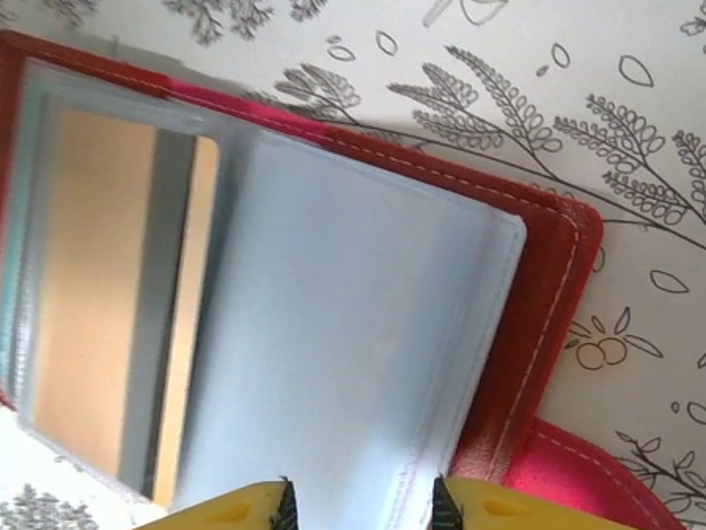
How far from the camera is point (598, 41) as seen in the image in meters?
0.108

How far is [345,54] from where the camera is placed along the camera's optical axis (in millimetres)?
129

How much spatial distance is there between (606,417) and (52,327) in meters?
0.133

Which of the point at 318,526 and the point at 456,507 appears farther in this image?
the point at 318,526

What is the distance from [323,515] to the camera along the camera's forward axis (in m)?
0.130

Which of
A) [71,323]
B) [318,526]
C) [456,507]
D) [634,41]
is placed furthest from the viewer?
[71,323]

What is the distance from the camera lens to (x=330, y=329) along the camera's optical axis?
0.125 metres

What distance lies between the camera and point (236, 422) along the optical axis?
138 mm

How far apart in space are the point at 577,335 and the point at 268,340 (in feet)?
0.207

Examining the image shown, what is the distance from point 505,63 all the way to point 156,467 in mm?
119

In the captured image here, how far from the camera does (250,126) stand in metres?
0.136

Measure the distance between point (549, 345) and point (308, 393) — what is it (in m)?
0.050

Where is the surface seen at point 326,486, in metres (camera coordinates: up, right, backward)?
(-0.047, -0.006, -0.129)

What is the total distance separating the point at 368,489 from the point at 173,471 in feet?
0.163

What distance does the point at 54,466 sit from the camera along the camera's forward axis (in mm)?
181

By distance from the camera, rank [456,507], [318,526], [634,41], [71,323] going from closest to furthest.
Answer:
[456,507] → [634,41] → [318,526] → [71,323]

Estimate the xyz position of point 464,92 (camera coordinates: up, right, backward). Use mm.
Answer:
(33, 22, -119)

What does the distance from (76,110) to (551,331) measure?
0.121 meters

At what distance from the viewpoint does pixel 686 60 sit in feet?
0.335

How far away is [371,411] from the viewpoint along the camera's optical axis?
0.122 m

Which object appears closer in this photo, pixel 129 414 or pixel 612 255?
pixel 612 255

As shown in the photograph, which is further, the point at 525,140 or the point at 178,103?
the point at 178,103

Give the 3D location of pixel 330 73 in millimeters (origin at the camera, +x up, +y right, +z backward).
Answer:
(41, -5, -131)
